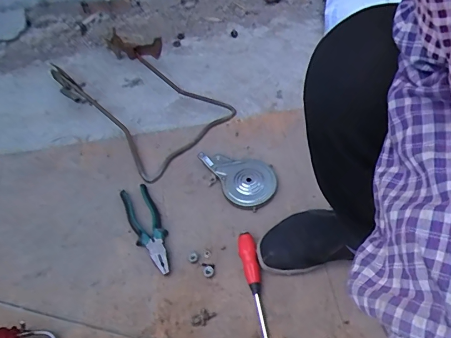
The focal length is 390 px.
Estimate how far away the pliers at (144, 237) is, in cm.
73.9
